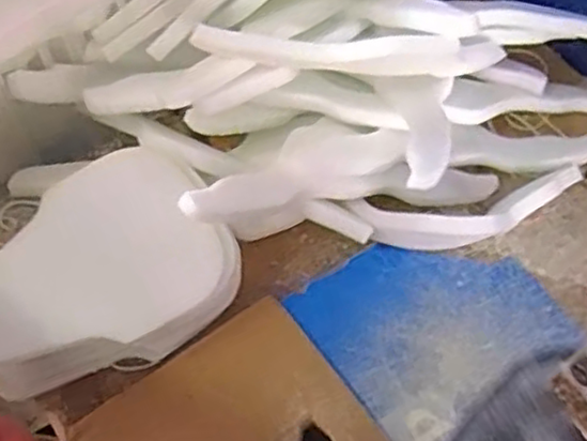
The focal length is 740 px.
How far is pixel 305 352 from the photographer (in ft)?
1.568

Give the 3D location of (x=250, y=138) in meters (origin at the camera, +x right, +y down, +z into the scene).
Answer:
(-0.031, -0.060, 0.540)

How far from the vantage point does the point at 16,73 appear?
1.604 feet

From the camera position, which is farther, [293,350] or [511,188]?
[511,188]

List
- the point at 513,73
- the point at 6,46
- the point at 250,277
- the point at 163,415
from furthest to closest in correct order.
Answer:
the point at 513,73, the point at 250,277, the point at 163,415, the point at 6,46

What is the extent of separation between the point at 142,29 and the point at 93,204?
136 mm

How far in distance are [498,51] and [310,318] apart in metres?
0.245

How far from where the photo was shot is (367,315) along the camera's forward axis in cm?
49.9

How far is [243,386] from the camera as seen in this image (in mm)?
465

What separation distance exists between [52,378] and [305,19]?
0.963 feet

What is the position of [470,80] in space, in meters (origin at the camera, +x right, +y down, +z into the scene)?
(0.134, -0.105, 0.563)

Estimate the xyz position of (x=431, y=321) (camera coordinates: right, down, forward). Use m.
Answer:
(0.093, 0.068, 0.502)

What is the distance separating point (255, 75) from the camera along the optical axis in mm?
488

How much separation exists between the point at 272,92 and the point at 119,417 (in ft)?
0.761

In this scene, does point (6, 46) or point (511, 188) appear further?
point (511, 188)

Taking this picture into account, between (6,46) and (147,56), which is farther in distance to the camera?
(147,56)

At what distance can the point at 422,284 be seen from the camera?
0.514m

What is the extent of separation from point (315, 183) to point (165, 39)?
5.57 inches

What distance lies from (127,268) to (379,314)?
0.568ft

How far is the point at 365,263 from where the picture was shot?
0.517m

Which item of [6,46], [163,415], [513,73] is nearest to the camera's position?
[6,46]

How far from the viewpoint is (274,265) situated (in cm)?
51.6

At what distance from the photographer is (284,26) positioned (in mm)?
515
